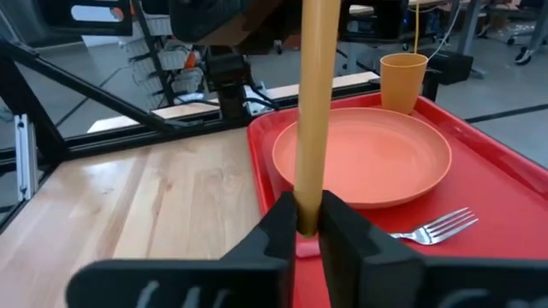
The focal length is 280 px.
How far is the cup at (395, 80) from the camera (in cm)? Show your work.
Actual span ≈ 6.9 cm
Endpoints: (381, 77), (420, 86)
Span in the image = √((420 − 381)² + (86 − 77)²) = 40 px
Depth = focal length × actual span / span in the image = 280 × 6.9 / 40 = 48.3 cm
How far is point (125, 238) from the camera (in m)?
0.356
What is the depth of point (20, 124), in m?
0.477
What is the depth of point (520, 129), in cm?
186.2
